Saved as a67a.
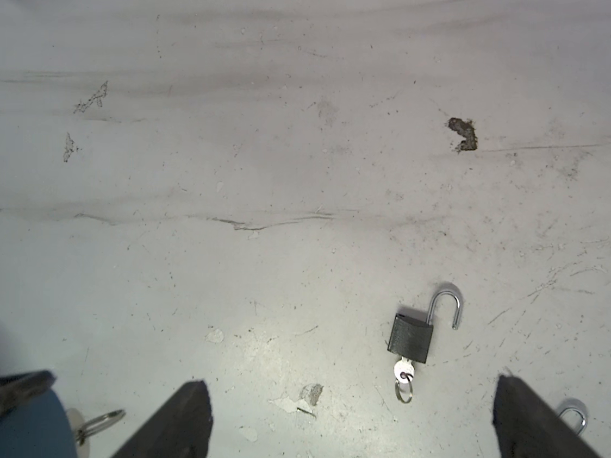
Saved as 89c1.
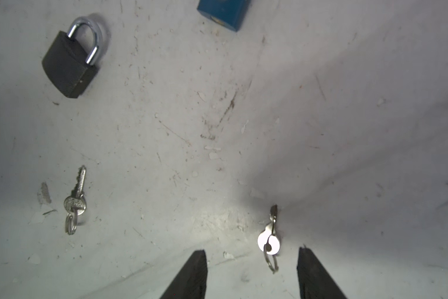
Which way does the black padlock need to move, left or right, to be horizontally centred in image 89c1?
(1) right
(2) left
1
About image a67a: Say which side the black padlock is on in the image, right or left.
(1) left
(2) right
2
